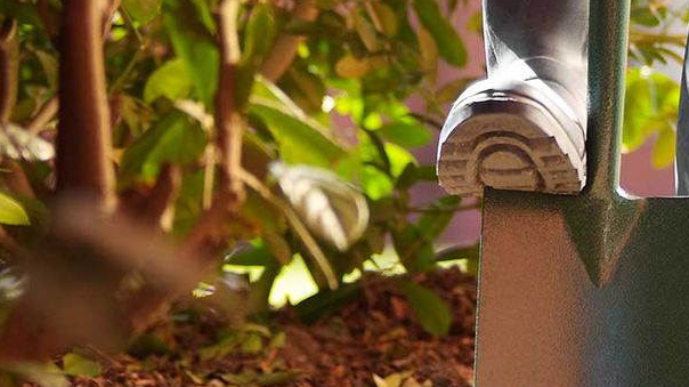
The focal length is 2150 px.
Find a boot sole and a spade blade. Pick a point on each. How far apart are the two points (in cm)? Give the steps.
Boot sole: pixel (508, 151), depth ≈ 160.9 cm
Spade blade: pixel (599, 305), depth ≈ 166.5 cm
Gap across the image ≈ 13.8 cm
Depth gap = 166.5 − 160.9 = 5.6 cm
Straight-line distance = √(gap across the image² + depth gap²) = √(13.8² + 5.6²) = 14.9 cm
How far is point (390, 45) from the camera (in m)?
2.070
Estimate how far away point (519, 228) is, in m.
1.684
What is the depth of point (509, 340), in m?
1.659
